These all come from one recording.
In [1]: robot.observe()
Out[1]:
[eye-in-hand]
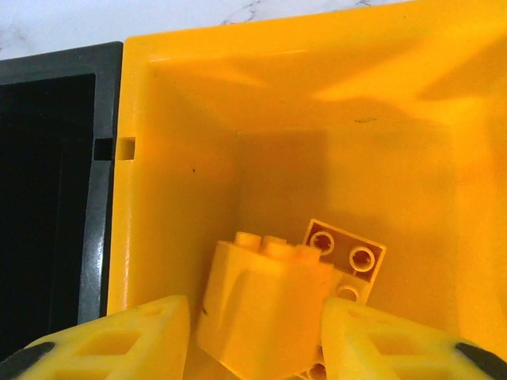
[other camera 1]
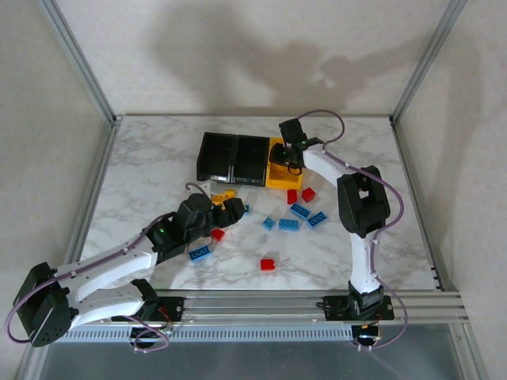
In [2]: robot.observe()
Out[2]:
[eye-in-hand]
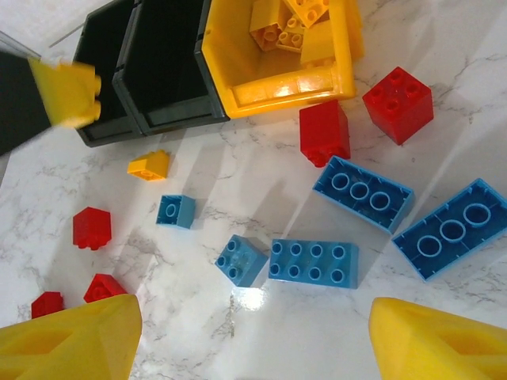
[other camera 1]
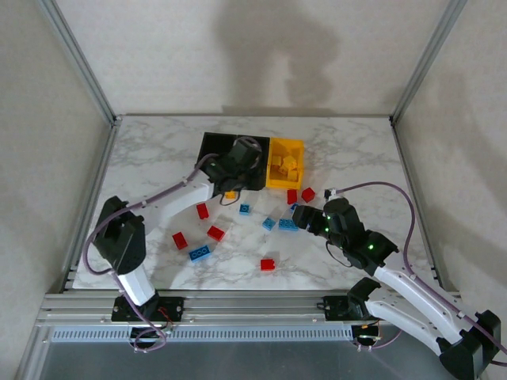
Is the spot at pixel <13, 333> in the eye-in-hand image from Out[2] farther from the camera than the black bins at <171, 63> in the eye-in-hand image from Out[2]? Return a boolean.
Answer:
False
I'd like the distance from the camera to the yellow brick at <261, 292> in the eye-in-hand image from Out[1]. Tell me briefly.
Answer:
Depth: 3.9 inches.
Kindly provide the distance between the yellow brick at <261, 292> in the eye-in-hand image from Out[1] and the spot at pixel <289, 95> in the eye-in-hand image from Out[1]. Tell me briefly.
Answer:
Looks like 2.7 inches.
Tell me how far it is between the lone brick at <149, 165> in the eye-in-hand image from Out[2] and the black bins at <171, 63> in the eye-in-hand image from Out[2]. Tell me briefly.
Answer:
I'd say 5.4 inches.
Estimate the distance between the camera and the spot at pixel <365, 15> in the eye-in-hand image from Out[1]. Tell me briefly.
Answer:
It's 3.0 inches away.
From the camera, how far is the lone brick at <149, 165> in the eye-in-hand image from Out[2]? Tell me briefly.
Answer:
Looks like 13.7 inches.
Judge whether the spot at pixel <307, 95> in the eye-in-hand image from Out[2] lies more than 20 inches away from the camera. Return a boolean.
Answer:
False
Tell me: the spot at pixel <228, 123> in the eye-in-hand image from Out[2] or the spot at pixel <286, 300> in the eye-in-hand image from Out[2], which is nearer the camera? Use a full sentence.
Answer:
The nearer one is the spot at pixel <286, 300> in the eye-in-hand image from Out[2].
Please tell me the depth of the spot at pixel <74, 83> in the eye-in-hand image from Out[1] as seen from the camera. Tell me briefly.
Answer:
Looks like 4.3 inches.
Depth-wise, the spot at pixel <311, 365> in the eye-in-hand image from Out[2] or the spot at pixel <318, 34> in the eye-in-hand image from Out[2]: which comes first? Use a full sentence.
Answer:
The spot at pixel <311, 365> in the eye-in-hand image from Out[2] is closer.
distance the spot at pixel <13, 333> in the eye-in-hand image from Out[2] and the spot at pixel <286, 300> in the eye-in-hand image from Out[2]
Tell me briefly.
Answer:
Straight line: 8.0 inches.
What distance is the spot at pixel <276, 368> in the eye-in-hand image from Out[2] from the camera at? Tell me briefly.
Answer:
About 9.3 inches.
